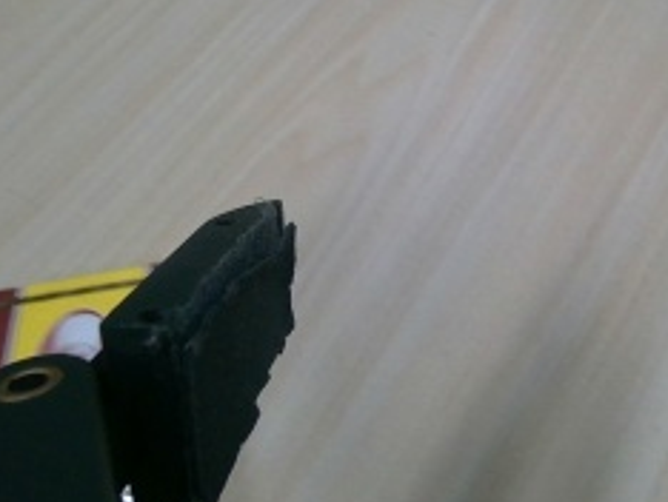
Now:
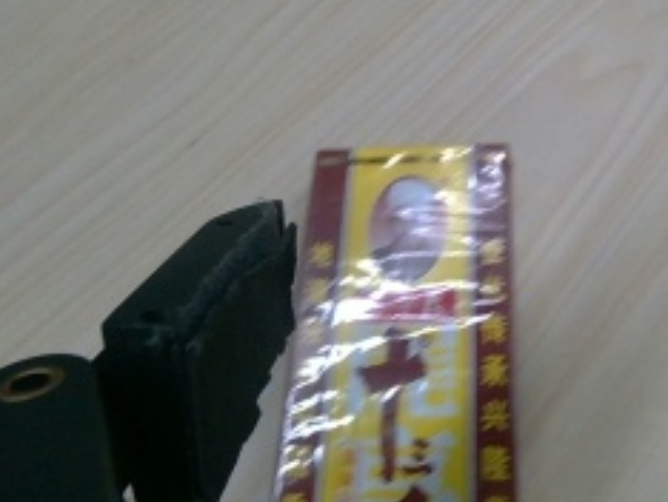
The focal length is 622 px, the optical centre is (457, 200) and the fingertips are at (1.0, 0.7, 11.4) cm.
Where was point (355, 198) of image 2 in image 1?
[19, 339]
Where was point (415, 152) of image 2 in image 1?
[90, 280]
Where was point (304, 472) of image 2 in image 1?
out of view
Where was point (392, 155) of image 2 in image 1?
[65, 288]
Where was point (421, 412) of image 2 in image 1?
out of view
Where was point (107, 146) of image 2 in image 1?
out of view
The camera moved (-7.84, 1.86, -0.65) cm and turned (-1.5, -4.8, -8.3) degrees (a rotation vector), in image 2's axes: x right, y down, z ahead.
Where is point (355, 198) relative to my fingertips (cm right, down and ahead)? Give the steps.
In image 1: (19, 339)
Lens distortion: small
Without the rotation = (19, 339) rotated by (1.5, 4.8, 8.3) degrees = (81, 258)
Disparity in x = 81 - 355 = -274 px
Pixels from centre = 81 - 457 = -376 px
Depth = (focal length · move right - pixels from centre · move ahead) / disparity = (622 · (-7.84) - (-376) · (-0.65)) / (-274) = (-4876.48 - 244.4) / (-274) = -5120.88 / (-274) = 18.7 cm
Right of the camera = (x - centre x) · depth / focal length = (355 - 457) · 18.7 / 622 = -3.1 cm
Down from the camera = (y - centre y) · depth / focal length = (198 - 200) · 18.7 / 622 = -0.1 cm
From the fingertips = (right, down, depth) - fingertips = (-3.1, -0.1, 18.7) - (1.0, 0.7, 11.4) = (-4.1, -0.8, 7.3) cm
Between the fingers? no
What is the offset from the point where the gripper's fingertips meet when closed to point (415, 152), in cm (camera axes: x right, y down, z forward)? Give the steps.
In image 1: (90, 280)
Lens distortion: small
Without the rotation = (90, 280) rotated by (1.5, 4.8, 8.3) degrees = (151, 213)
Disparity in x = 151 - 415 = -264 px
Pixels from centre = 151 - 457 = -306 px
Depth = (focal length · move right - pixels from centre · move ahead) / disparity = (622 · (-7.84) - (-306) · (-0.65)) / (-264) = (-4876.48 - 198.9) / (-264) = -5075.38 / (-264) = 19.2 cm
Right of the camera = (x - centre x) · depth / focal length = (415 - 457) · 19.2 / 622 = -1.3 cm
Down from the camera = (y - centre y) · depth / focal length = (152 - 200) · 19.2 / 622 = -1.5 cm
From the fingertips = (right, down, depth) - fingertips = (-1.3, -1.5, 19.2) - (1.0, 0.7, 11.4) = (-2.3, -2.2, 7.8) cm
Between the fingers? no
